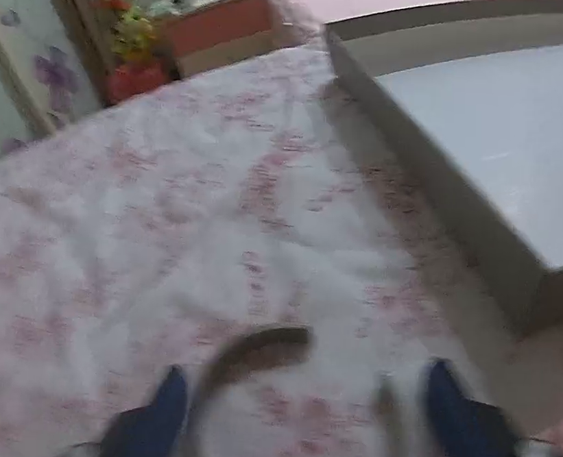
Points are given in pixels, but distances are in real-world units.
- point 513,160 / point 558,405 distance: 11.5 centimetres.
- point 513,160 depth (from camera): 17.2 centimetres.
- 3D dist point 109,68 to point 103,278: 208.1 centimetres.
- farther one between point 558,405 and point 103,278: Point 103,278.
